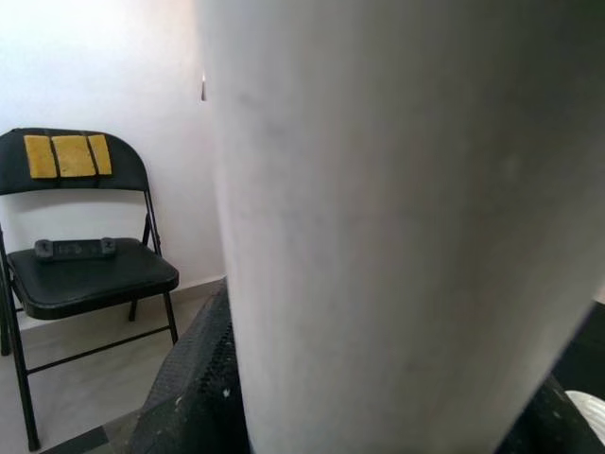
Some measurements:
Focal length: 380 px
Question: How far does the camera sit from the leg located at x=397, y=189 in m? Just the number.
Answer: 0.047

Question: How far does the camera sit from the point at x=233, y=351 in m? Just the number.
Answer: 0.067

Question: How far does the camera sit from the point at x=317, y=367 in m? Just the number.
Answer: 0.061

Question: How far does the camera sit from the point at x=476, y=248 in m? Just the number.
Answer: 0.049

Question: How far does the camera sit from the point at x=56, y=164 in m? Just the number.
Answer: 1.010

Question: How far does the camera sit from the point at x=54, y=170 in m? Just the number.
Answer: 1.011

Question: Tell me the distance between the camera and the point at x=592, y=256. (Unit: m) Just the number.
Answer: 0.053

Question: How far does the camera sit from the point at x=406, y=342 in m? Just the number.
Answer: 0.056

